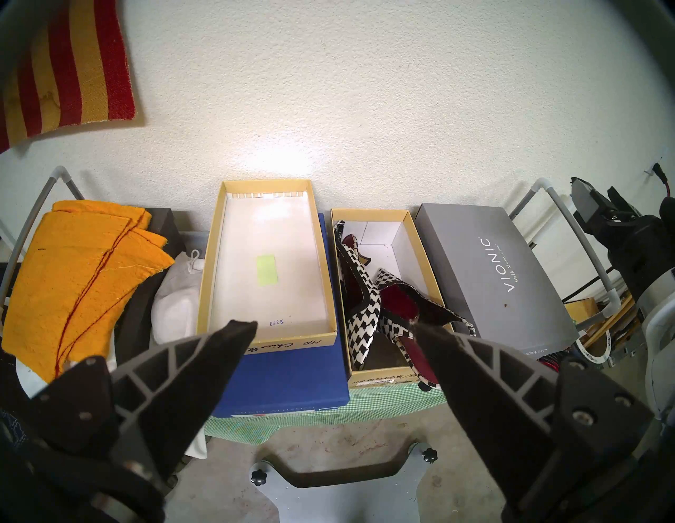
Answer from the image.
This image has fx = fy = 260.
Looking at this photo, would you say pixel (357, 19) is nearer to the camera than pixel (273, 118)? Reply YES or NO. YES
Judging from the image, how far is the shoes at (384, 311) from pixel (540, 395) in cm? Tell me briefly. Estimated: 29.2 cm.
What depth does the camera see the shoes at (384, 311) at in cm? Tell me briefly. I'd estimate 35.0 cm.
